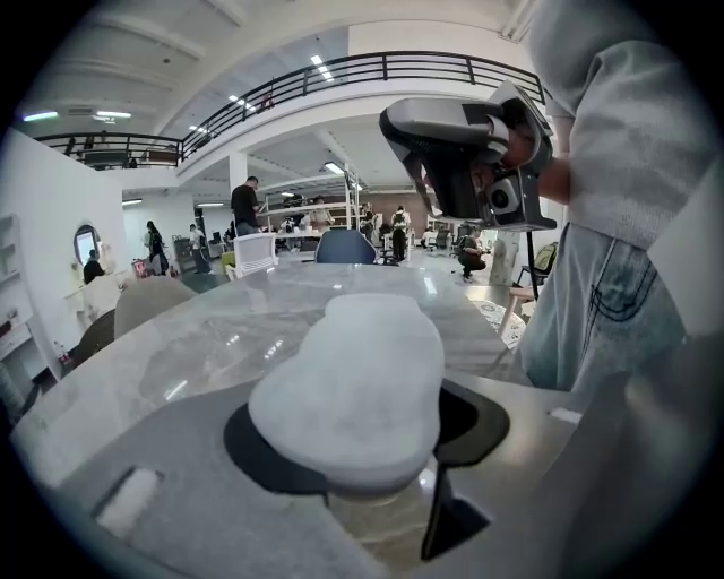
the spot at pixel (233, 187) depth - 93.1 in.
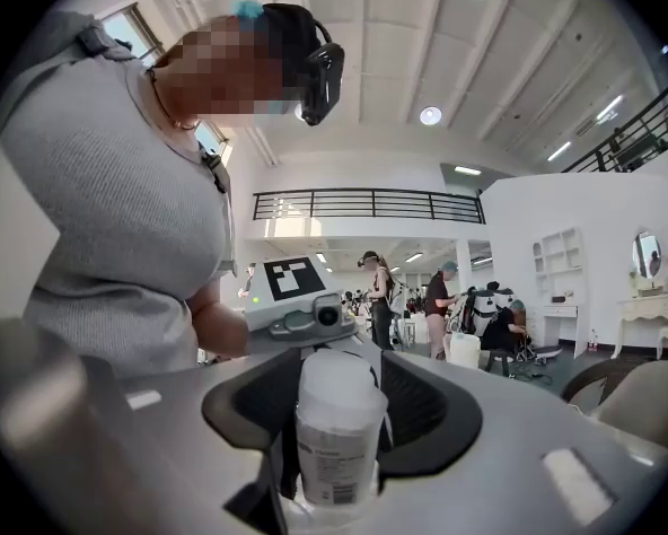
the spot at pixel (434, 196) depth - 150.5 in.
